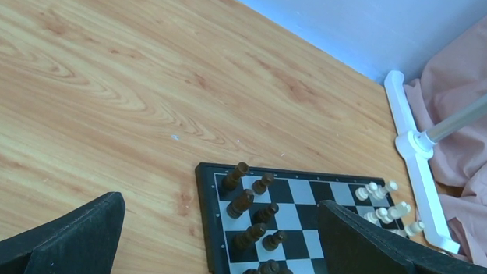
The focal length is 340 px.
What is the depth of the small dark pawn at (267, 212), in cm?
34.0
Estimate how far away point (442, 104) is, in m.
0.590
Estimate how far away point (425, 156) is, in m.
0.536
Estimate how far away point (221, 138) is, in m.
0.410
